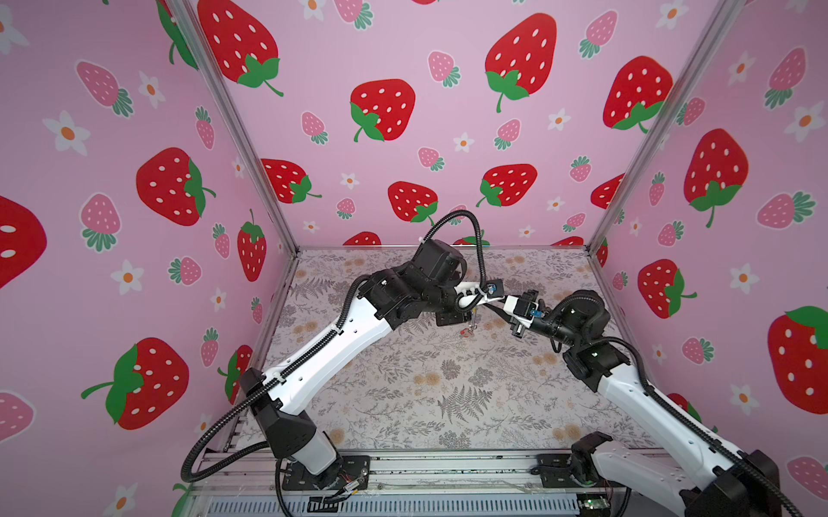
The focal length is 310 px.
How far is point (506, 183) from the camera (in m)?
1.071
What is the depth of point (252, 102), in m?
0.851
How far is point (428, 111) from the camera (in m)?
0.892
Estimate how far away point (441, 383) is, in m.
0.903
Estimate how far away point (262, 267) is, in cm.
106.8
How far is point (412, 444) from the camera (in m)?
0.801
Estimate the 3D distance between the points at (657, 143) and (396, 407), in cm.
106.3
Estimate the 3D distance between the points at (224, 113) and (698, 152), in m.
1.233
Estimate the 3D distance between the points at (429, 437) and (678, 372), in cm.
69.0
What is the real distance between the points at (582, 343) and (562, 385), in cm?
37.7
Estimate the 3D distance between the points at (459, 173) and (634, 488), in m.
0.902
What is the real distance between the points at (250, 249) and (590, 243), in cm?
124.1
